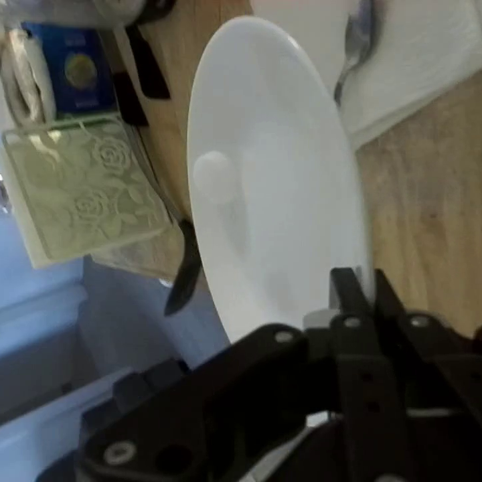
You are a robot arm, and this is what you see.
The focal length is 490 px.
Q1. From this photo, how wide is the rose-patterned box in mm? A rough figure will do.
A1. roughly 166 millimetres

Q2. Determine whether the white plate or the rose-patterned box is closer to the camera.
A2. the white plate

